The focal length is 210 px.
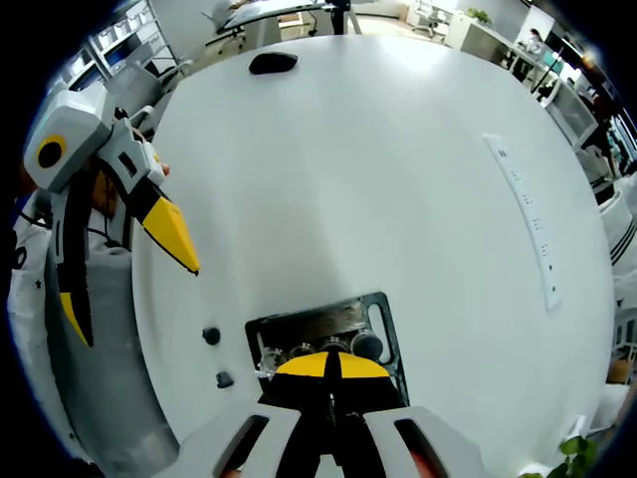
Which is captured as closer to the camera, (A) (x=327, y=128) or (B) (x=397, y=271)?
(B) (x=397, y=271)

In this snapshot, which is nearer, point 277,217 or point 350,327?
point 350,327

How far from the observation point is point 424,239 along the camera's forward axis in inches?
7.94

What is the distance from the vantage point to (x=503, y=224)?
20.4 centimetres

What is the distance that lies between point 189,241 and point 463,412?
31.3 centimetres

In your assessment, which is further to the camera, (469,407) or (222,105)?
(222,105)

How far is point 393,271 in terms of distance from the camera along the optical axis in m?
0.196

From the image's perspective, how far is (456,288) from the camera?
0.190 m

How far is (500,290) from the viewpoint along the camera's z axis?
187 mm

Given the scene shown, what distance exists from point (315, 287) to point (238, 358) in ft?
0.355

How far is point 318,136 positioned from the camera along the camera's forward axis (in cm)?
23.2

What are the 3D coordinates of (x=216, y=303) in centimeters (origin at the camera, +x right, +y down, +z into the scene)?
(-11.5, 5.0, 19.1)

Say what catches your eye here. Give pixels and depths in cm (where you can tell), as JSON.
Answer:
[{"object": "long power strip", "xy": [528, 214]}, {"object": "dark stopper", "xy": [367, 347], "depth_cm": 12.2}]

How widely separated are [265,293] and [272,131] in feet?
0.665

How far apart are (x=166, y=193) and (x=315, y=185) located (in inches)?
8.39

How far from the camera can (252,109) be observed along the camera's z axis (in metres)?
0.250

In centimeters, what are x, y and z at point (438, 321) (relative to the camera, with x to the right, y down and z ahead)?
(11.0, 6.7, 18.4)

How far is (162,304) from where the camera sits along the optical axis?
7.53 inches
